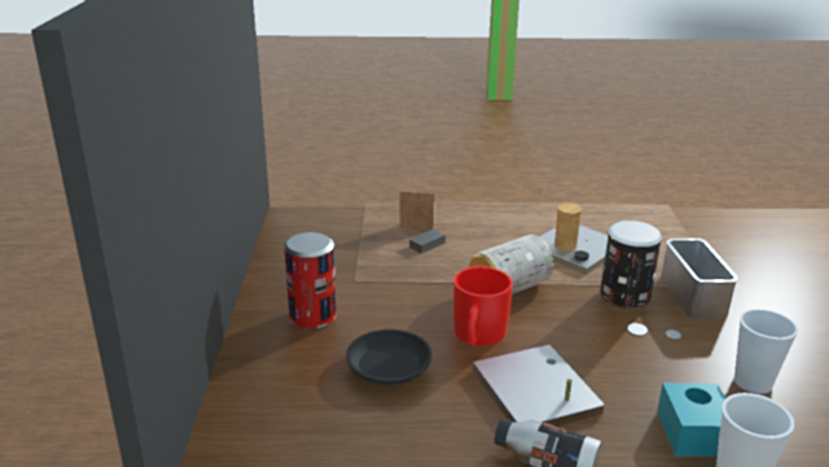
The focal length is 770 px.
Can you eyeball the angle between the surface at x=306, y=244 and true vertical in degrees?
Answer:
~90°
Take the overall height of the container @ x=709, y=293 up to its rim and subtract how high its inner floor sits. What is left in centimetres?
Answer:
~6.0 cm
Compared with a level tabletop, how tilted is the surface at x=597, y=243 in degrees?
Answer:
~0°
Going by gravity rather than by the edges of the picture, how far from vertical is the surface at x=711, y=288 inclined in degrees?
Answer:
~2°
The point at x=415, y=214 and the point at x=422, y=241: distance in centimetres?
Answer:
~7.9 cm
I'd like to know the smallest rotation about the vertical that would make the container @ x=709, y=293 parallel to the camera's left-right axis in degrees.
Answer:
~85°
